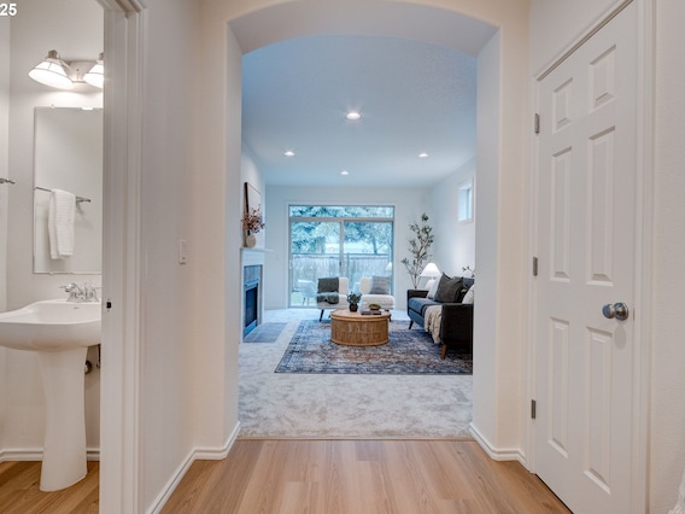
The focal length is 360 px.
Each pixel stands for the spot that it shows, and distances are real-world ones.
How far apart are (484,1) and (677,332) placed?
1.86m

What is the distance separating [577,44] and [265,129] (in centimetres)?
358

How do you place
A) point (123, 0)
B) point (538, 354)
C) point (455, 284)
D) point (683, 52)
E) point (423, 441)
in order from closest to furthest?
point (683, 52) → point (123, 0) → point (538, 354) → point (423, 441) → point (455, 284)

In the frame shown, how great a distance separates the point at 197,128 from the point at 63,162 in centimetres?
77

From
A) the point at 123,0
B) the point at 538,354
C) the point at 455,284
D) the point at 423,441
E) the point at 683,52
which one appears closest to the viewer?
the point at 683,52

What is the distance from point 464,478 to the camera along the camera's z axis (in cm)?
177

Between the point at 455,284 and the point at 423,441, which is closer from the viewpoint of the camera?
the point at 423,441

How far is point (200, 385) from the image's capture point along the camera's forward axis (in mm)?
1943

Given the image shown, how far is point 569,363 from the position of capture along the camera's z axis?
1.57 meters

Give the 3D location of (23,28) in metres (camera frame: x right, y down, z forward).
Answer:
(-1.70, -1.22, 1.92)

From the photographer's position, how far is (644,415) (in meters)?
1.19

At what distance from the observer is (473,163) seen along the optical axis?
17.9ft

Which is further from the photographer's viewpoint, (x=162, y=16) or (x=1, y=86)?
(x=1, y=86)

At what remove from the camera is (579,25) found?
1.52m

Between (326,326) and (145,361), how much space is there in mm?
4430

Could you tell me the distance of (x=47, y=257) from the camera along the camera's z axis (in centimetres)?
196

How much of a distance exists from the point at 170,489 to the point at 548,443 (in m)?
1.79

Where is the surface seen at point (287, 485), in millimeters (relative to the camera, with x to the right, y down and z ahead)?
(-263, 1099, 1712)

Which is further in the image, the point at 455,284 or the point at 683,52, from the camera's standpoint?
the point at 455,284

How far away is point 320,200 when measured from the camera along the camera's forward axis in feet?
25.1

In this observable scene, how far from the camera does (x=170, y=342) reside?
1.67 meters

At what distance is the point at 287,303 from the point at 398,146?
4.16 metres

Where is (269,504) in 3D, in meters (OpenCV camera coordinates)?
(-0.32, 1.09, 1.57)
